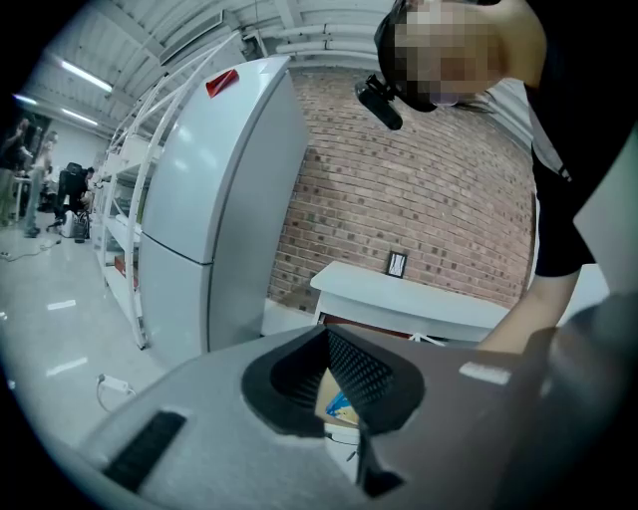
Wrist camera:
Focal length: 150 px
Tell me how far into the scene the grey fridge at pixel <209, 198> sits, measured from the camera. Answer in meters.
~0.359 m
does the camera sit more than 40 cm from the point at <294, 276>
yes
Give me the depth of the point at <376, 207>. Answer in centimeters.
~88.1 cm
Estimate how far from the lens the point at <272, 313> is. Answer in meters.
~0.964 m
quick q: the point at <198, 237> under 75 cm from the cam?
yes
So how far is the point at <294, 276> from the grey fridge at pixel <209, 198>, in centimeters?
~69.6 cm
